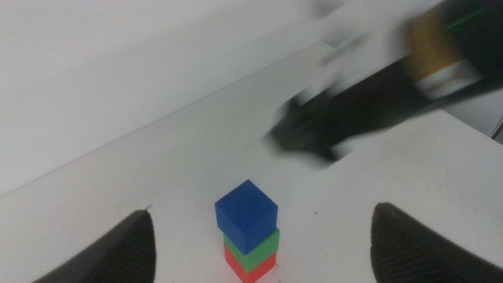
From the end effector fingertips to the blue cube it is 28.3 cm.
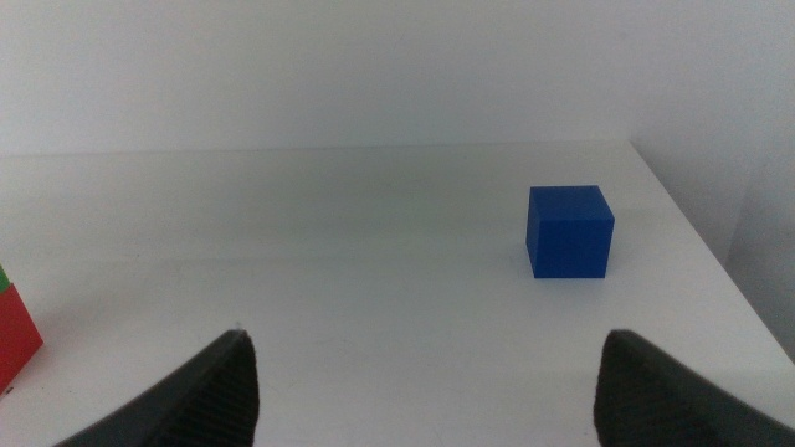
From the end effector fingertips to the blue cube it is 29.6 cm.
